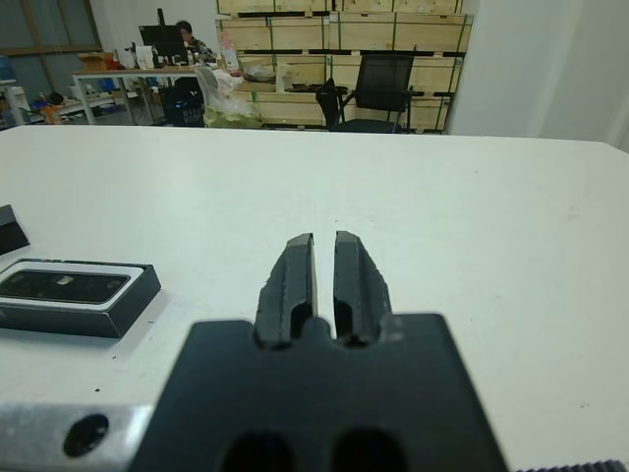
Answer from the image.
What is the distance between the camera and the box at (76,295)? Answer in m.

0.18 metres

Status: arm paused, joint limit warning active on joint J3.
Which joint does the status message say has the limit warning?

J3

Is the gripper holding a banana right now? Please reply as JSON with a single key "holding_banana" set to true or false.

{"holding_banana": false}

How far would I have to move to get from point (198,189) to the box at (76,295) in a straight line? Answer in m.

0.23 metres

So is the person at (184,31) further from the camera than 3 metres, would you say?

yes

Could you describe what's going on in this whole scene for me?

A dark two-fingered gripper reaches out over a large white table, with an open box holding a dark object off to the left. Behind the table is a workspace with an office chair, stacked wooden crates and a cluttered desk. Someone is sitting near a monitor at that desk.

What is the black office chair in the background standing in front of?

Stacked wooden crates

